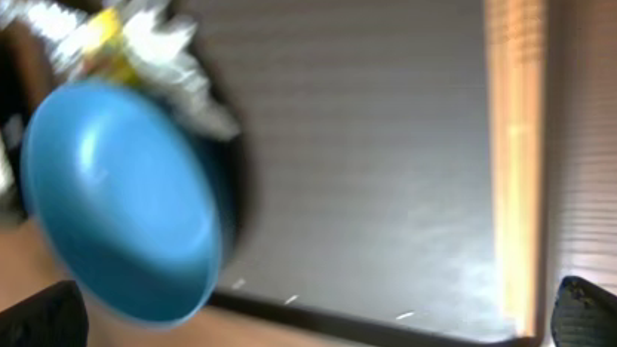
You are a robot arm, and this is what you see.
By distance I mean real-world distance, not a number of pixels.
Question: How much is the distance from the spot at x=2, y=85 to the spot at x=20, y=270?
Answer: 23.3 cm

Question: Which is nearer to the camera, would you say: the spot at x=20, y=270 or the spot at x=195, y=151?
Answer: the spot at x=195, y=151

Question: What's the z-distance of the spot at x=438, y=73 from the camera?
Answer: 27.6 cm

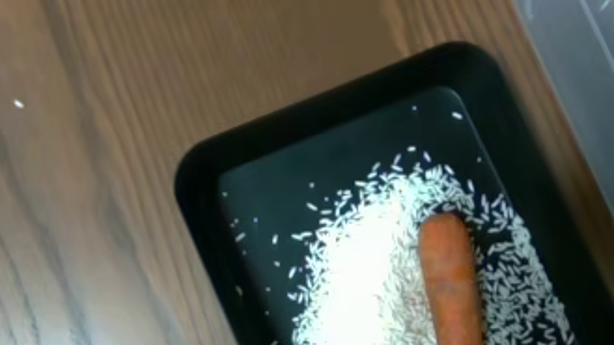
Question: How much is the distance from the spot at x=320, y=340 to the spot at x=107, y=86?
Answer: 19.3 cm

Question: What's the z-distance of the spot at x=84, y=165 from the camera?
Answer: 35.0 cm

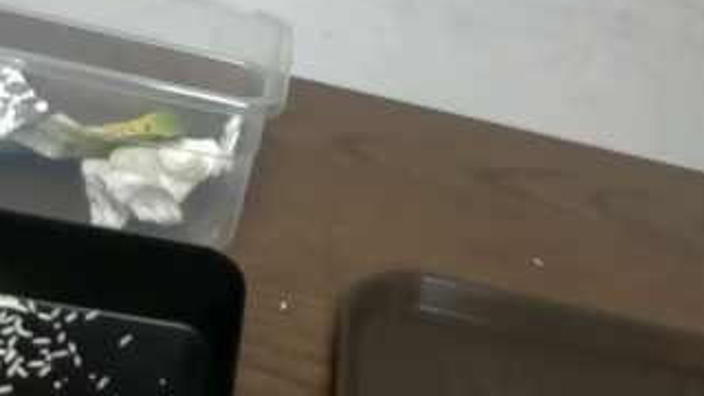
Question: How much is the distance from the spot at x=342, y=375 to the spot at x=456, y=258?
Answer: 14.3 cm

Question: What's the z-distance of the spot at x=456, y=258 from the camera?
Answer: 44.6 cm

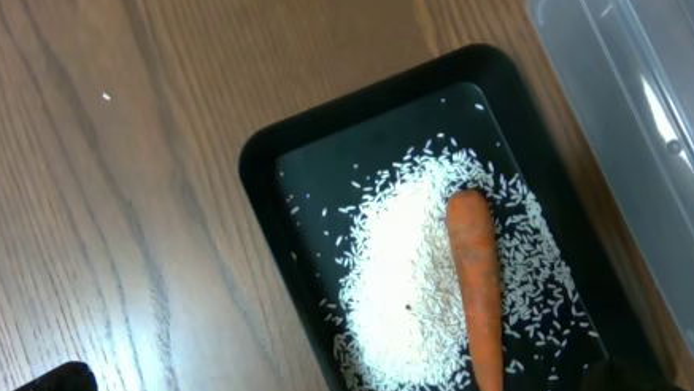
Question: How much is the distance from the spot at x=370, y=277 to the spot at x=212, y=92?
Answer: 16.7 cm

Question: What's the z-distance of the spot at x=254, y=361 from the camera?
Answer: 33.2 cm

